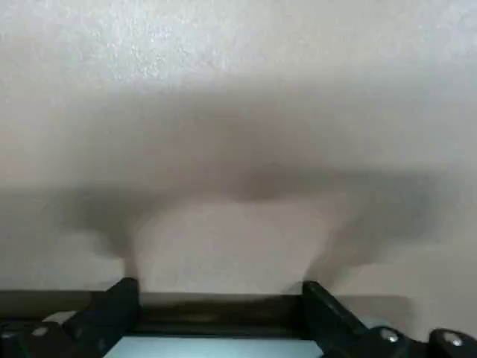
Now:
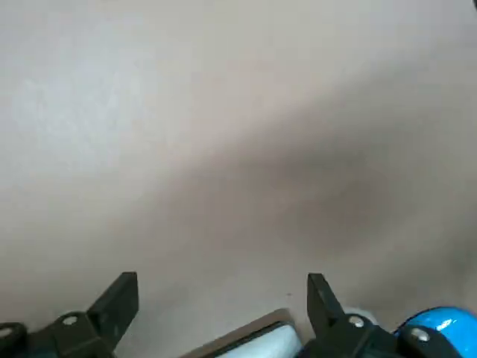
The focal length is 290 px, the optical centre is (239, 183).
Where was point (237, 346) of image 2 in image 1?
out of view
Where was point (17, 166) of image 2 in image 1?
out of view
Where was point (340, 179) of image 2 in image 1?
out of view
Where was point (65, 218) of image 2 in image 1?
out of view
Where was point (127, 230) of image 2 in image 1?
[113, 135]
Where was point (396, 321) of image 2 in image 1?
out of view
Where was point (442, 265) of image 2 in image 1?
out of view
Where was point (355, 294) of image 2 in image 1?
out of view
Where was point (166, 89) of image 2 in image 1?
out of view
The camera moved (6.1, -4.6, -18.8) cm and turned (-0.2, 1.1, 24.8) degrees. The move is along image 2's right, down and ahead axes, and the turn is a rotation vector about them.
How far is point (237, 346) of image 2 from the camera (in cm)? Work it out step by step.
Same point in image 1: out of view, so can't triangulate
Estimated depth ≈ 34.5 cm
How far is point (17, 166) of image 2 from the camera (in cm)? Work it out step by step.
Same point in image 1: out of view, so can't triangulate
Estimated depth ≈ 28.4 cm
